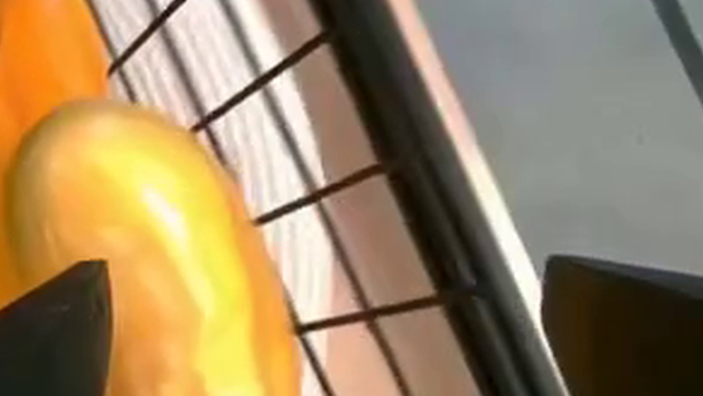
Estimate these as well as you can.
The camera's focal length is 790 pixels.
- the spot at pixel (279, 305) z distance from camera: 17 centimetres.
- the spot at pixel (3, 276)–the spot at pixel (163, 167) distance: 6 centimetres.
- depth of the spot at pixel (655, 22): 173 centimetres.
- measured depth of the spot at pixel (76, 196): 13 centimetres.
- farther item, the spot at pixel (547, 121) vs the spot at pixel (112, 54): The spot at pixel (547, 121).
